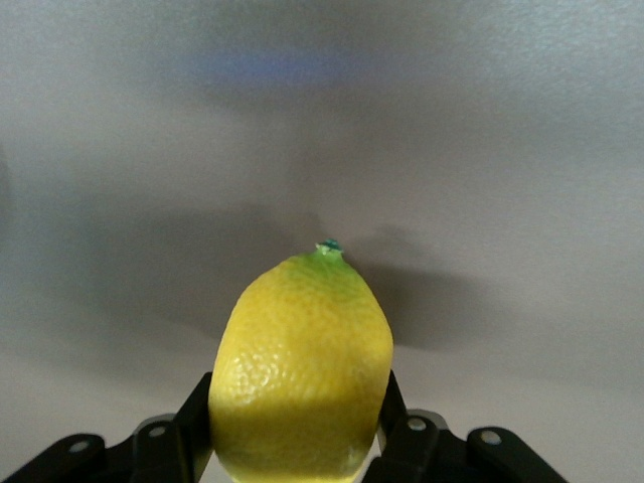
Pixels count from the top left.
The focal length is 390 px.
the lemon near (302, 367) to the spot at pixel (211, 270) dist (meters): 0.08
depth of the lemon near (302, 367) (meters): 0.11
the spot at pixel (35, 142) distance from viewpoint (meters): 0.16
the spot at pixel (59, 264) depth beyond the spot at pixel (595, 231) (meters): 0.06
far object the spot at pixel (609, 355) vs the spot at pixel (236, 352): spot at pixel (609, 355)
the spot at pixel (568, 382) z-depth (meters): 0.17
